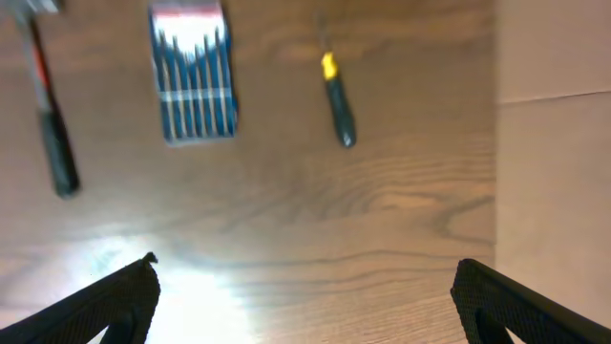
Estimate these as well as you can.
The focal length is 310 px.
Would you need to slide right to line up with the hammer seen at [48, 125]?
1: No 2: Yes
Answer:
1
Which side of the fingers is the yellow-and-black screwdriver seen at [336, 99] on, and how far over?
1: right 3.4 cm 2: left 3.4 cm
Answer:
1
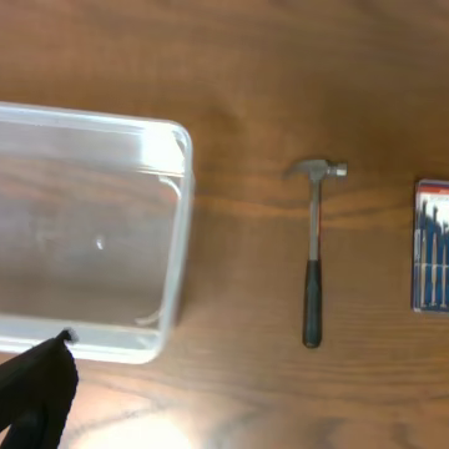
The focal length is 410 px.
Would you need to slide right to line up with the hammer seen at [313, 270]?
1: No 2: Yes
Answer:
2
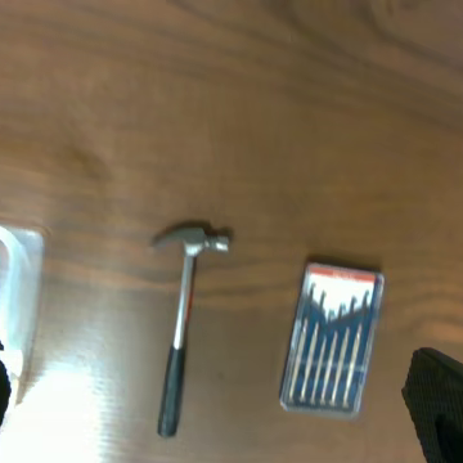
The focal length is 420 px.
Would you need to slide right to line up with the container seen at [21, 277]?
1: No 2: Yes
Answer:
1
